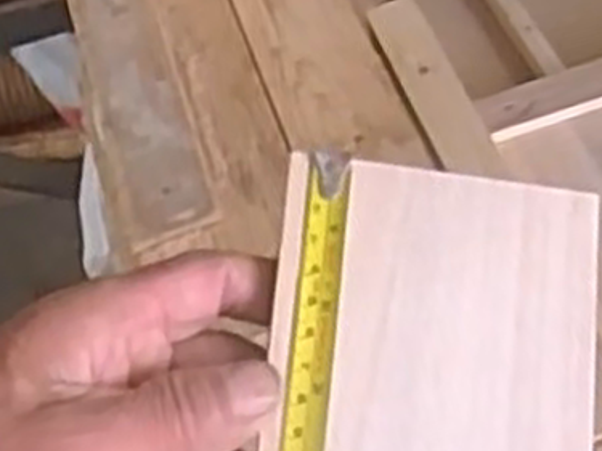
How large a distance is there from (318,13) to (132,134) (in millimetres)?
141

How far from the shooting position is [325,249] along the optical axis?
383 millimetres

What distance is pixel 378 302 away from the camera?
380 mm

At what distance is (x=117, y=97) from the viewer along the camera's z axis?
78.8 cm

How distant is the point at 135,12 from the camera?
32.90 inches

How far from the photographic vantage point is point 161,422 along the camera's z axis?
346mm

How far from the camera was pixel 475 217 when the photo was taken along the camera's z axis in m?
0.389

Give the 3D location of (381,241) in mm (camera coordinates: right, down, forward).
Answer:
(25, 5, 385)

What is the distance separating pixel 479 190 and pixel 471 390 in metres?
0.065

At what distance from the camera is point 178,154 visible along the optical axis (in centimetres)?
75.5

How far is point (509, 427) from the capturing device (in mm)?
371

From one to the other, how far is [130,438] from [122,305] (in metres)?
0.041

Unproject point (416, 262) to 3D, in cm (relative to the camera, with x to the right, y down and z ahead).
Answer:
(3.6, 1.2, 38.4)

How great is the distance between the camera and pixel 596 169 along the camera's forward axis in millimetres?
683

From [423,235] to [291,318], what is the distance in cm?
4.9

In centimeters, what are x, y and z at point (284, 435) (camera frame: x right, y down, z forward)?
(-0.4, 6.1, 36.7)
